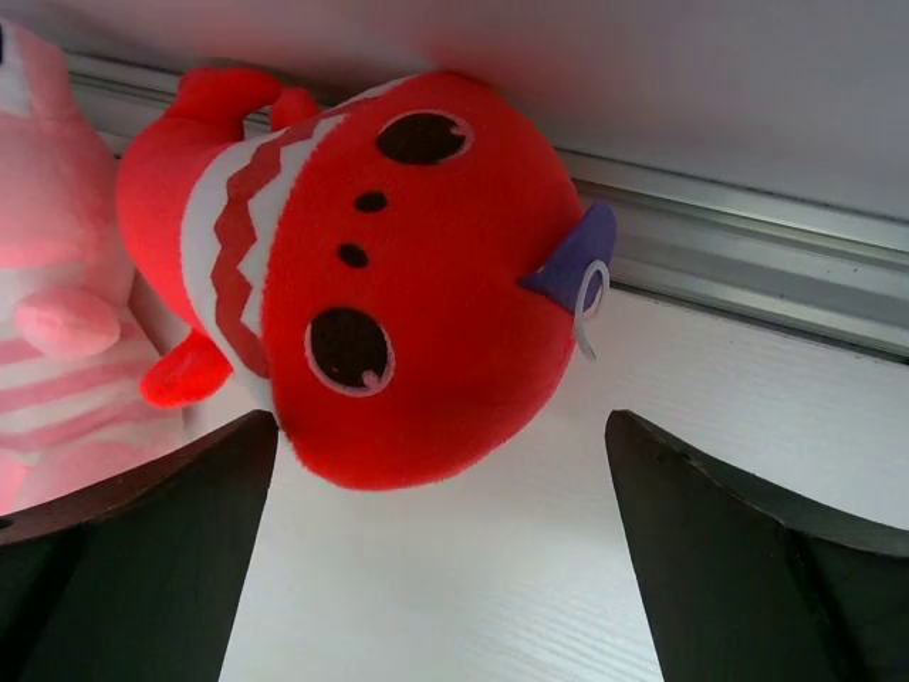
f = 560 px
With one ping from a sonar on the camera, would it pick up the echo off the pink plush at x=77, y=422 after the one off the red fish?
Yes.

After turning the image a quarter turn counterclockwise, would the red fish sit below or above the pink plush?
Above.

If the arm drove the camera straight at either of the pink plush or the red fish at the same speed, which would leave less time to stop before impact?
The red fish.

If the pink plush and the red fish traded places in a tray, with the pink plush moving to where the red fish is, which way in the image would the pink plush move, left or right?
Right.

